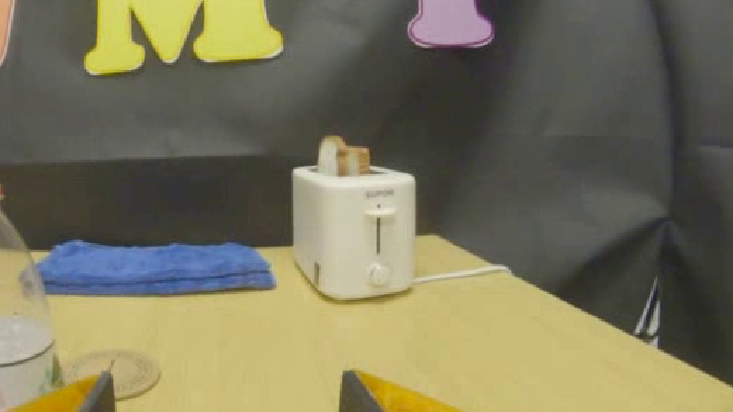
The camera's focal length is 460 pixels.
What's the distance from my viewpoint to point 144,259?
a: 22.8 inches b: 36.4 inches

a

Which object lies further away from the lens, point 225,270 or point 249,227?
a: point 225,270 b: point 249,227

b

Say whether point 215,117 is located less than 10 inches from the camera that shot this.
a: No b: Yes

a

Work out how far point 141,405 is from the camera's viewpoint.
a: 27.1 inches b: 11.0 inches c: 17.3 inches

b

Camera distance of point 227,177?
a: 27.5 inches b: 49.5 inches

a

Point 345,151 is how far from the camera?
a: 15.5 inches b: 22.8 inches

b

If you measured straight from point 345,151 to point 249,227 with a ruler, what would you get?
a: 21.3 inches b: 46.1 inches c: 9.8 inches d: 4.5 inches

c

